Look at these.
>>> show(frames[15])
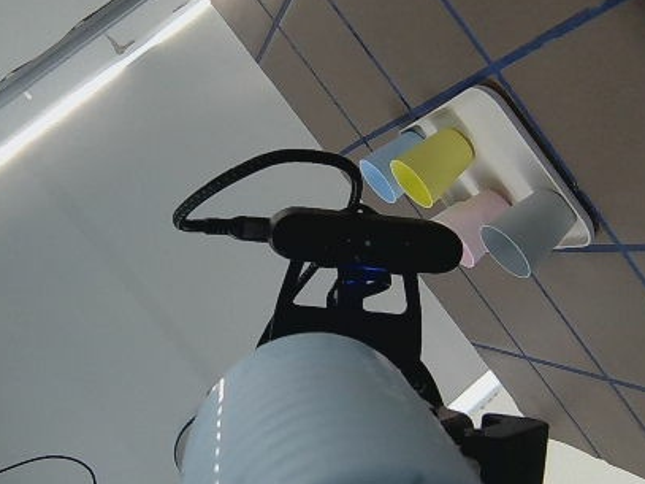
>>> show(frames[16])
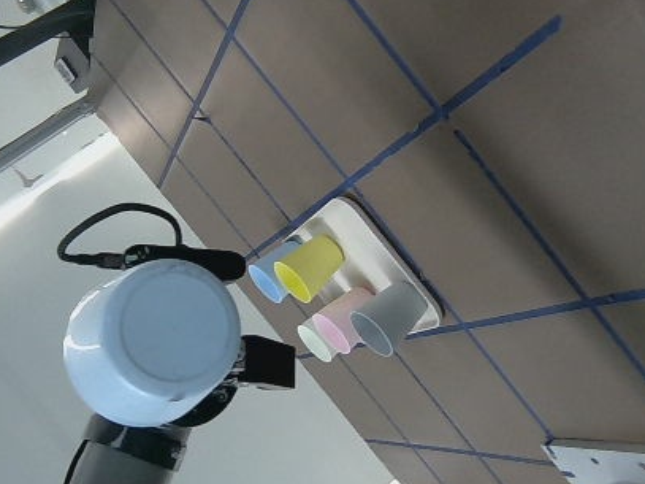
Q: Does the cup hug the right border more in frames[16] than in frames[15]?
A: no
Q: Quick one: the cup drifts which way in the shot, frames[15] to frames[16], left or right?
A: left
